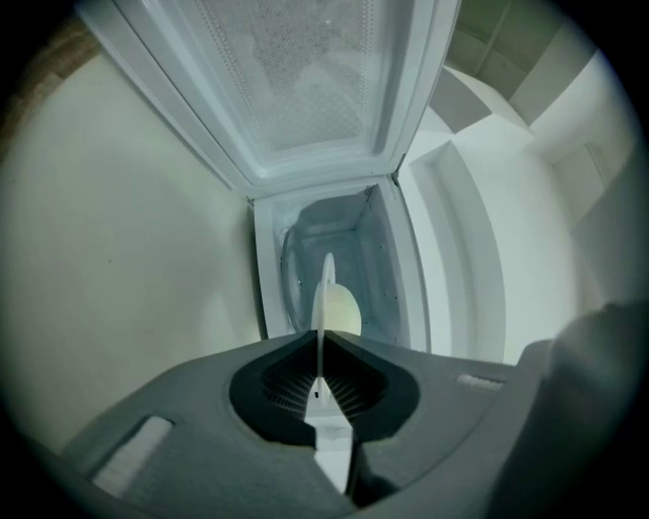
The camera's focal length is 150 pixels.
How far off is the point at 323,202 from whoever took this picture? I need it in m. Estimated at 0.306 metres.
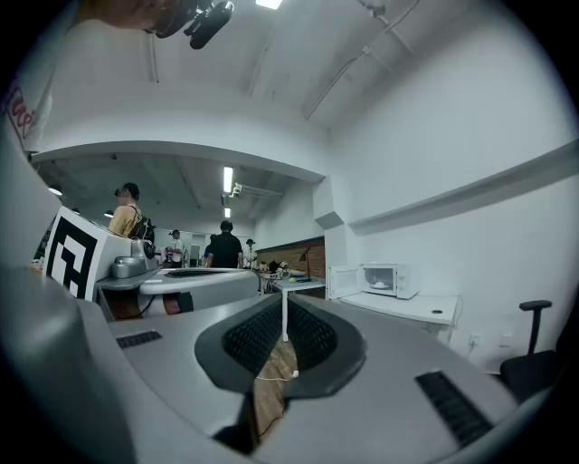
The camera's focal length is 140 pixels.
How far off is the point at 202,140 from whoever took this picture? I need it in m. Estimated at 1.154 metres.
